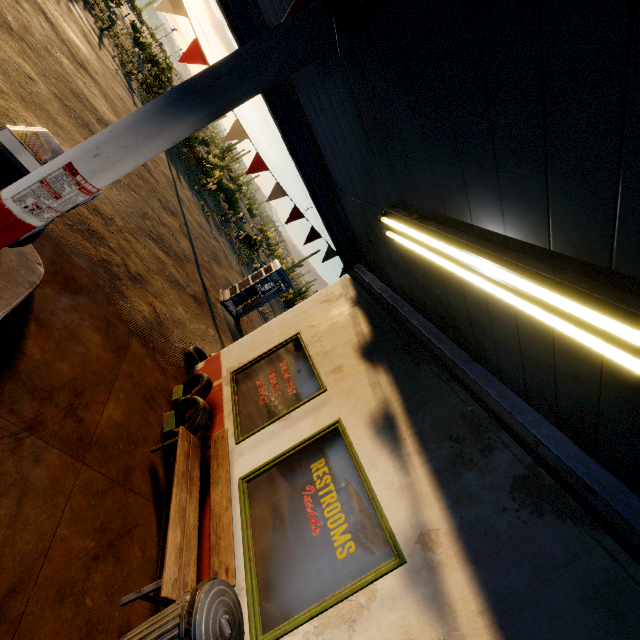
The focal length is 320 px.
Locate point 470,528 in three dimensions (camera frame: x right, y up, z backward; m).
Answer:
(1.31, -1.82, -2.79)

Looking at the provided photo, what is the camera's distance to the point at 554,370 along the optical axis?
2.42 m

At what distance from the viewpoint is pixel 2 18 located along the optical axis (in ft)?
25.7

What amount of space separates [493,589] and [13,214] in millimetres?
4401

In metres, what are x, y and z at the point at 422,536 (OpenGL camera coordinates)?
(0.93, -1.96, -2.90)

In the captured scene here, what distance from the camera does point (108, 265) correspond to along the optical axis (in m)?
6.25

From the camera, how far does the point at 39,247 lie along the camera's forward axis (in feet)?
15.4

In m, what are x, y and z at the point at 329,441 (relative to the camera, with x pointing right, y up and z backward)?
(0.12, -1.57, -4.13)

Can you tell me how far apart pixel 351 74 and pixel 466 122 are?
4.74ft

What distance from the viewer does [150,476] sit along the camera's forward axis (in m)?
4.22

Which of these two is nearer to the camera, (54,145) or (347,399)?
(54,145)

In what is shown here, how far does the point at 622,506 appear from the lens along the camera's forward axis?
2328 mm

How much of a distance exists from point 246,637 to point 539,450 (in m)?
3.13

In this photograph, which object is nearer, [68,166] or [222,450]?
[68,166]

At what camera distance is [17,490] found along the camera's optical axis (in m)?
2.75

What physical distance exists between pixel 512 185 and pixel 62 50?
1563 centimetres

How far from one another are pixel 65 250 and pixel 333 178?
4.51 metres

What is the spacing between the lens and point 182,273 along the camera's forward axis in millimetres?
10078

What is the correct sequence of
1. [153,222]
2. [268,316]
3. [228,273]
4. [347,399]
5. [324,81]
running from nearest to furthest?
[324,81] → [347,399] → [153,222] → [228,273] → [268,316]

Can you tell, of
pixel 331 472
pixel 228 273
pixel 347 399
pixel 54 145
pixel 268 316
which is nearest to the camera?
pixel 54 145

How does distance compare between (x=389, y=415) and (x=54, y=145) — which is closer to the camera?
(x=54, y=145)

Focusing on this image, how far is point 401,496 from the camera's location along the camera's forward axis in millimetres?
3223

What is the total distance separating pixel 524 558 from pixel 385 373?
237 cm
